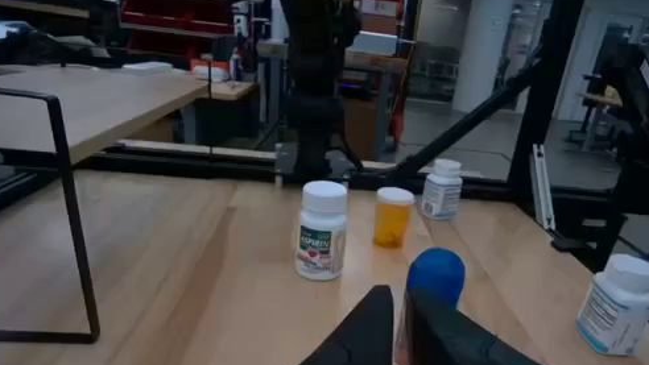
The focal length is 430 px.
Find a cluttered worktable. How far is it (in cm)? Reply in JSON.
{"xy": [215, 316], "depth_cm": 36.7}
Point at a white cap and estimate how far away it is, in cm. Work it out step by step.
Location: (325, 193)
Endpoints: (304, 196), (346, 196)
Apparent span = 346 - 304 = 42 px
Actual span: about 4.0 cm
Distance = focal length * actual span / apparent span = 430 * 4.0 / 42 = 41.0 cm
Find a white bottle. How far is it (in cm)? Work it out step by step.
Location: (618, 308)
Endpoints: (600, 352), (637, 258)
Apparent span = sqrt((637 - 600)^2 + (352 - 258)^2) = 101 px
Actual span: about 9.2 cm
Distance = focal length * actual span / apparent span = 430 * 9.2 / 101 = 39.2 cm
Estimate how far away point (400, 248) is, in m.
0.537
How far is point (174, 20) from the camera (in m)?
4.053
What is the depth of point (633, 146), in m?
0.741
